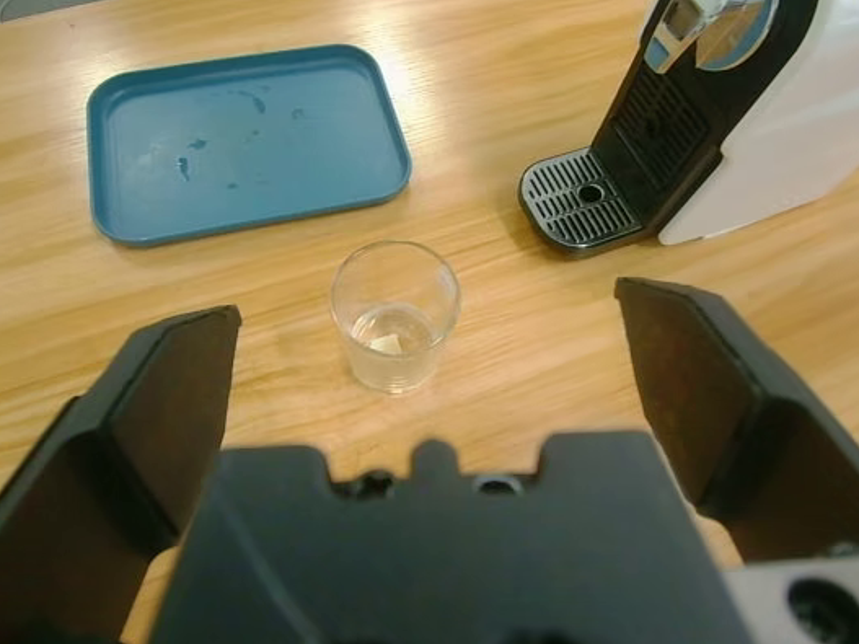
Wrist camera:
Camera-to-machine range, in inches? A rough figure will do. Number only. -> 9
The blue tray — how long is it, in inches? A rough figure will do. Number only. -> 10
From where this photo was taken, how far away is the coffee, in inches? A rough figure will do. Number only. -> 14
